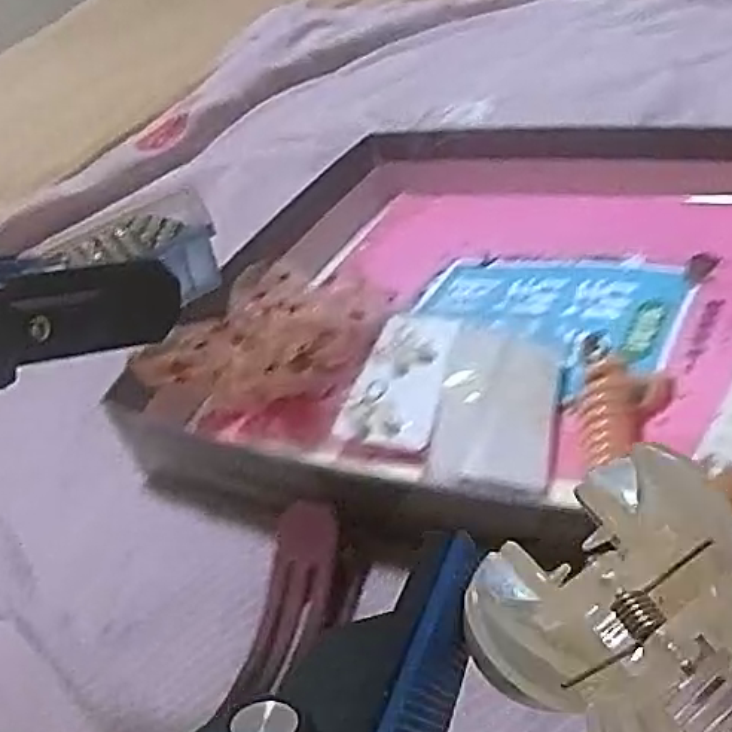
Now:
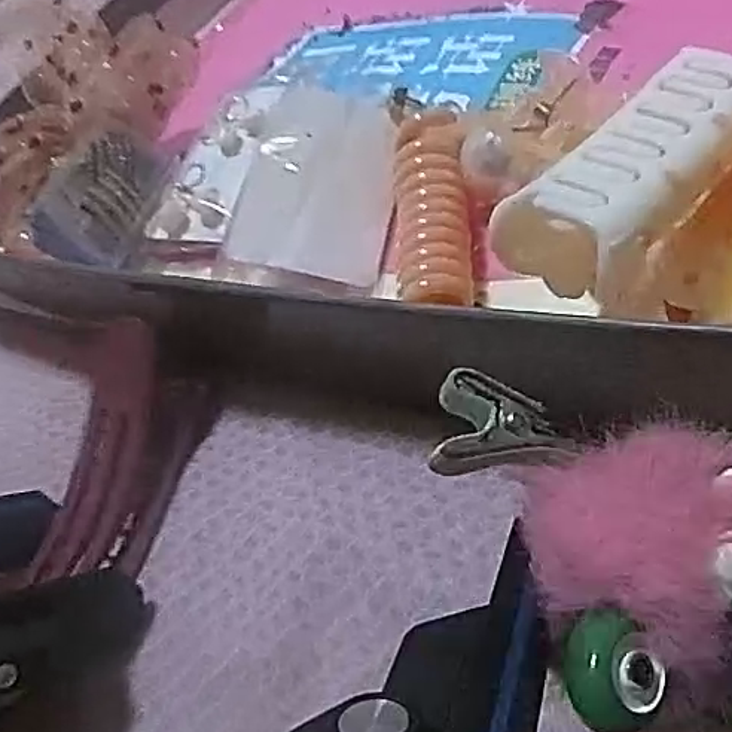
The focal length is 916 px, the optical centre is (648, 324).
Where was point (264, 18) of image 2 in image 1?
[407, 243]
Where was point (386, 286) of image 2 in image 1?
[560, 492]
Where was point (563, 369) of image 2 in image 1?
hidden
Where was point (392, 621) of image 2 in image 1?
[598, 725]
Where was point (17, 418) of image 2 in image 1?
[242, 575]
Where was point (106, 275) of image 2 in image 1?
[351, 474]
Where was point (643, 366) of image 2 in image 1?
out of view
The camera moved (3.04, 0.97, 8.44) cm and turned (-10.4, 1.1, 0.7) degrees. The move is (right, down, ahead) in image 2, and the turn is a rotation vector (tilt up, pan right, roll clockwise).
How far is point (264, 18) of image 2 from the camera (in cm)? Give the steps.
Same point in image 1: (407, 243)
Lens distortion: too large to triangulate
Estimated depth ~ 34.5 cm
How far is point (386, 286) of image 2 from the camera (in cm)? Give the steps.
Same point in image 1: (560, 492)
Lens distortion: too large to triangulate
Estimated depth ~ 21.9 cm
